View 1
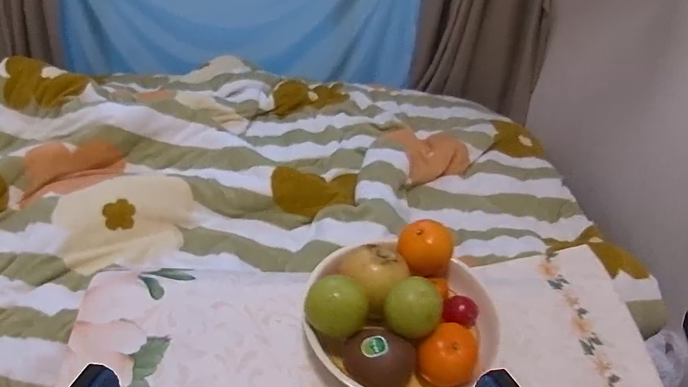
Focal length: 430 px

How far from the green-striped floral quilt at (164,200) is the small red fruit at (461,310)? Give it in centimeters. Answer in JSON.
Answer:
{"value_cm": 59.6}
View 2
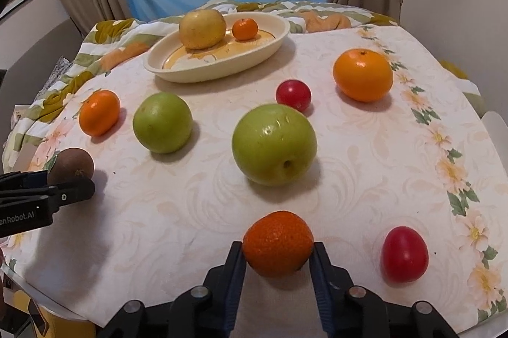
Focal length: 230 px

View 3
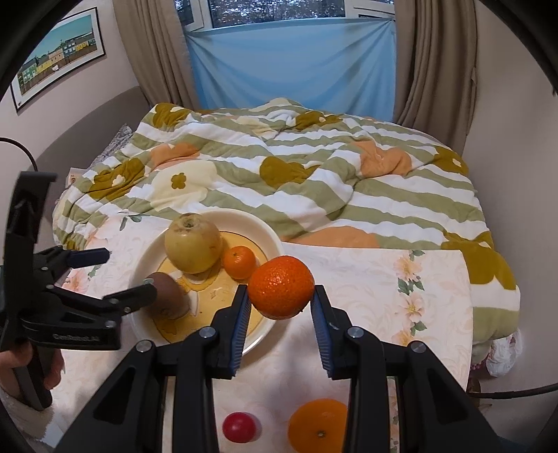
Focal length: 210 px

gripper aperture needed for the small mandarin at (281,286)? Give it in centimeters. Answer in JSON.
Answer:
{"value_cm": 3.4}
